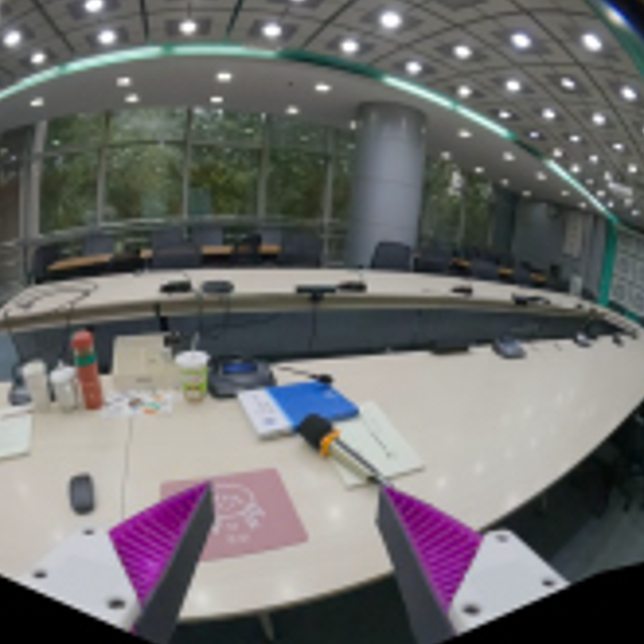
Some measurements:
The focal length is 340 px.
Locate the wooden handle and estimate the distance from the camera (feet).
This image doesn't seem to have a wooden handle in it.

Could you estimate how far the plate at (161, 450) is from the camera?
I can't tell, because I don't see any plate.

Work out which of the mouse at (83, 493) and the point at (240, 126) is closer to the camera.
The mouse at (83, 493) is closer.

